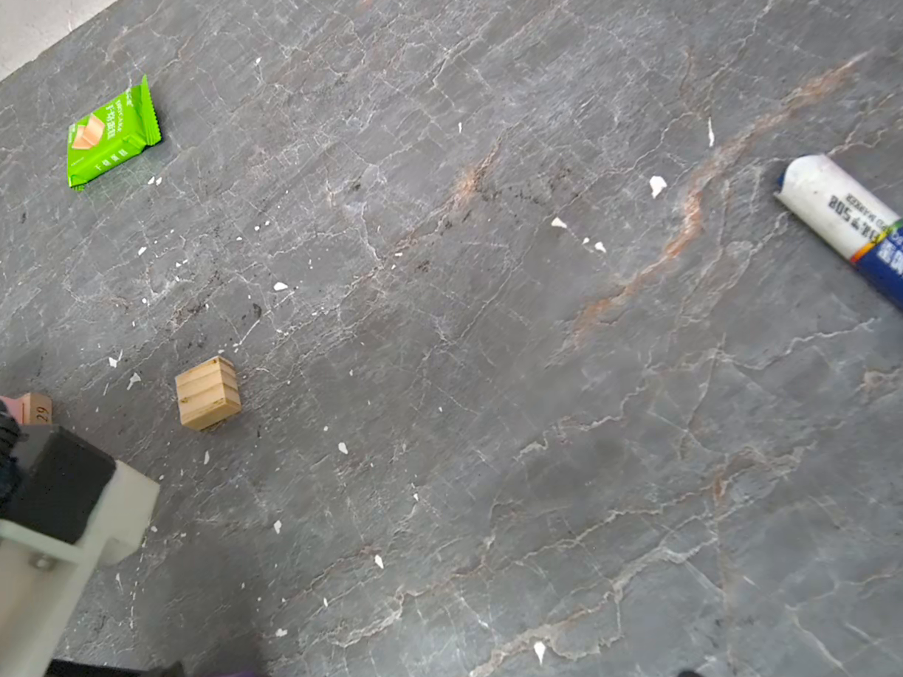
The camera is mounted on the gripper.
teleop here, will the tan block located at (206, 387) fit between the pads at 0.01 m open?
nope

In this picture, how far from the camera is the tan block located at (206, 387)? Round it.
27 cm

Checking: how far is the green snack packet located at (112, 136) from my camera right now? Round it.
36 cm

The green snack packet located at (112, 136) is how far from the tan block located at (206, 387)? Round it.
22 cm

